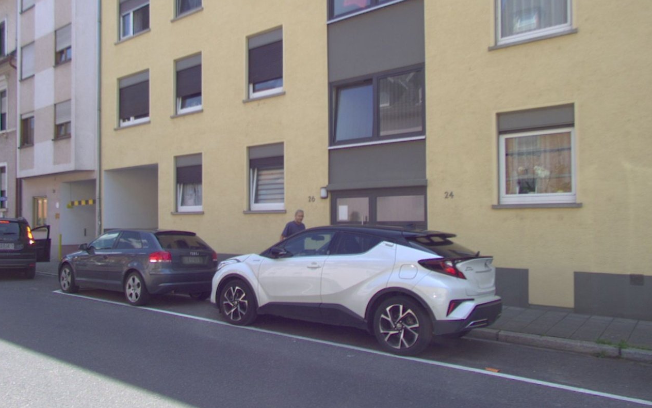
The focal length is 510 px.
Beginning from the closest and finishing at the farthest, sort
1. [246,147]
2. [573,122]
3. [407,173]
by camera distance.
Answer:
[573,122] < [407,173] < [246,147]

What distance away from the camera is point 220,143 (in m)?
13.4

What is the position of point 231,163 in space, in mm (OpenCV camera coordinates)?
(-2457, -1033, 13193)

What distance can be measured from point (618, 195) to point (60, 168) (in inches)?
645

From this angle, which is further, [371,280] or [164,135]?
[164,135]

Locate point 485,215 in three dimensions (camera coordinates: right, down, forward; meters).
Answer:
(2.79, 0.19, 9.64)

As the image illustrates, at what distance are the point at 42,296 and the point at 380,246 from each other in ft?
25.3

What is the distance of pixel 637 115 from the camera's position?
27.9 feet

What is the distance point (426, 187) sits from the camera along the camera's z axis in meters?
10.3

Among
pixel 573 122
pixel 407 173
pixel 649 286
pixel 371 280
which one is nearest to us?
pixel 371 280

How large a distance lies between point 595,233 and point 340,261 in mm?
4520

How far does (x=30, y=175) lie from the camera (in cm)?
1847

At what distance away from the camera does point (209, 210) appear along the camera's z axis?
13598 millimetres

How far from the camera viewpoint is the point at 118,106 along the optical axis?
16306 mm

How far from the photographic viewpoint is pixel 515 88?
944cm

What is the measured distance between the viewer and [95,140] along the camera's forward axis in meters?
16.8

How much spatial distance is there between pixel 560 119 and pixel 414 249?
4.40 metres

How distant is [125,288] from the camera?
9087mm

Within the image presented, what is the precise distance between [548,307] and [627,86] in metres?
3.57

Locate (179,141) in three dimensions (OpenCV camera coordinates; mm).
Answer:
(-4216, -1753, 14348)

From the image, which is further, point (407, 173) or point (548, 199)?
point (407, 173)

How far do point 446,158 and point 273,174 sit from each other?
15.3 ft
